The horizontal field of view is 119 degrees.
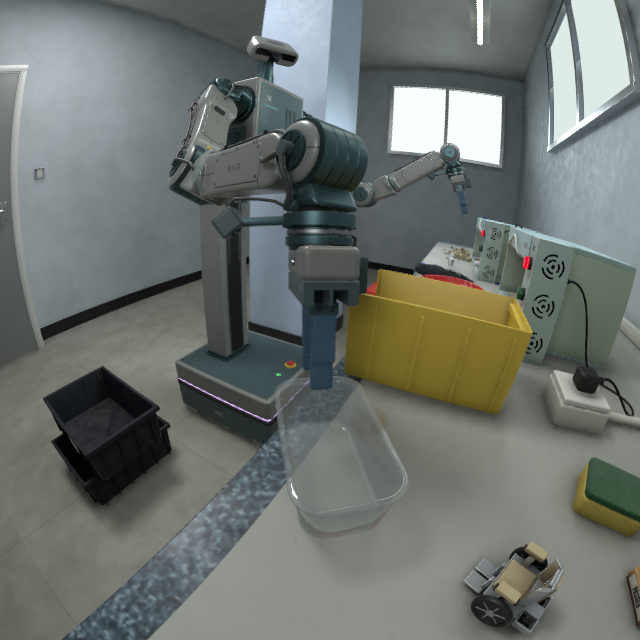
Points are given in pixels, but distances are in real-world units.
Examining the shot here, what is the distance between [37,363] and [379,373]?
7.335 feet

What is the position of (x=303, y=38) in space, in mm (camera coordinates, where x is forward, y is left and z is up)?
(1207, 92, 1571)

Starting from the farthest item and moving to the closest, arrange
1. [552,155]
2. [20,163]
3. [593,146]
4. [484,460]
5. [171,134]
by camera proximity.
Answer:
1. [171,134]
2. [552,155]
3. [20,163]
4. [593,146]
5. [484,460]

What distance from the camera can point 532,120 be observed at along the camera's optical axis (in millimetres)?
2141

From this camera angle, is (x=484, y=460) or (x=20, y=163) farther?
(x=20, y=163)

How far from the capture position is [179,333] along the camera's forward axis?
2.020m

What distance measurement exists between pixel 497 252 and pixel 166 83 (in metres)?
3.040

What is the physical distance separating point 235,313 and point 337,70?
143.7cm

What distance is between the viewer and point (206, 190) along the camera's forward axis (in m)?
0.404

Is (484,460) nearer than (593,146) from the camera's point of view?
Yes

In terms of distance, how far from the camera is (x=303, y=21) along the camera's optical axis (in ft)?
3.802

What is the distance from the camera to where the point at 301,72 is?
1299mm

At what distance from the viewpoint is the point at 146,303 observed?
250.3cm

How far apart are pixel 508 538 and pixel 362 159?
14.59 inches

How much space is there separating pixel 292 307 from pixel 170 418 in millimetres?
949

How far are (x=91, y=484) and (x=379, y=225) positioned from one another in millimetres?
3906

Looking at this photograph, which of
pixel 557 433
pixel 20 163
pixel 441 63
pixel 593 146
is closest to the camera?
pixel 557 433

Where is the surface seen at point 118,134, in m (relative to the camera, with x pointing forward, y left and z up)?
(1.841, 1.672, 1.539)

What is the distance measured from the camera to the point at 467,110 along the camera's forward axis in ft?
9.183

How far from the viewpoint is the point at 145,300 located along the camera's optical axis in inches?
101.17

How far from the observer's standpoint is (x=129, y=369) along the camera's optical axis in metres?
1.551

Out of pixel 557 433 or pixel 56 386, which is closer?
pixel 557 433

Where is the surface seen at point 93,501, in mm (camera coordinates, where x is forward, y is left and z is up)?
(757, 814, -652)
